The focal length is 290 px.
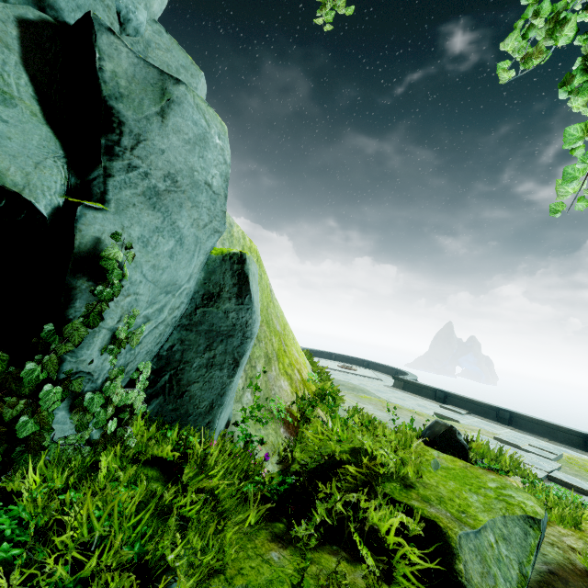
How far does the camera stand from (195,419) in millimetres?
3902

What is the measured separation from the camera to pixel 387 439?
3.53m

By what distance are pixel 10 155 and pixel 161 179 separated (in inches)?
47.7

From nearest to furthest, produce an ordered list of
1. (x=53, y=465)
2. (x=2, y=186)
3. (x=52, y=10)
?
(x=2, y=186)
(x=53, y=465)
(x=52, y=10)

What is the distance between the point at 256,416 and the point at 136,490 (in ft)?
8.75

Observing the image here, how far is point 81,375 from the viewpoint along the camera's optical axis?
268cm

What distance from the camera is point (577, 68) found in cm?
213

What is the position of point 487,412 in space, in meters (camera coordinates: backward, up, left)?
(-17.80, -7.15, -11.71)

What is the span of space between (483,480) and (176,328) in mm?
4510

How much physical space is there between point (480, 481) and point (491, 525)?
83 centimetres

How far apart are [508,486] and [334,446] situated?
226 cm

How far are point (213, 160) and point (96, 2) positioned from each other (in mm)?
1861

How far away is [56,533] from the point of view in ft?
6.77

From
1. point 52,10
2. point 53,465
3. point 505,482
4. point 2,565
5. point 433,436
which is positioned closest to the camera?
point 2,565

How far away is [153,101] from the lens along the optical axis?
3135 millimetres

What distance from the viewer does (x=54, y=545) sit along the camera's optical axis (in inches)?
75.2

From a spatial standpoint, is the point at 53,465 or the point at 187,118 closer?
the point at 53,465

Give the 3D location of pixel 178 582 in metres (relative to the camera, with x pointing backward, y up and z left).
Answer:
(-1.96, -1.92, 0.77)

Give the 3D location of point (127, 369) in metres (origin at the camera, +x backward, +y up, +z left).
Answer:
(-3.24, -0.83, 1.84)

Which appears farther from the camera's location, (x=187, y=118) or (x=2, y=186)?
(x=187, y=118)

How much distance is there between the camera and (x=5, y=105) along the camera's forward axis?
93.8 inches

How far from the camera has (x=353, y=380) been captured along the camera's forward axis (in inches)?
863

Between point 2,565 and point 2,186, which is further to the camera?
point 2,186
